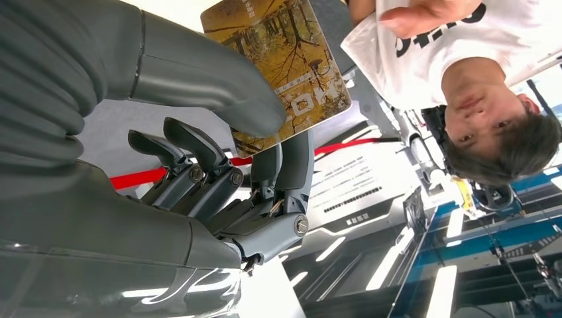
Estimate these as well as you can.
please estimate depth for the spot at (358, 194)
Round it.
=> 7.9 metres
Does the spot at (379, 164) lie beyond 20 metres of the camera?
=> no
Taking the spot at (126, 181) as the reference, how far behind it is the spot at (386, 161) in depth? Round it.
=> 6.5 metres
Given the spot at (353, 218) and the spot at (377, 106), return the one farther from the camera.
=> the spot at (353, 218)
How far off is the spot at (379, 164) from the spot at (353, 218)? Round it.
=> 1.6 metres
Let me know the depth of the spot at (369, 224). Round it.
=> 7.7 metres
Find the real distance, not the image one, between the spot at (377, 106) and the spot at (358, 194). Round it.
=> 4.8 metres
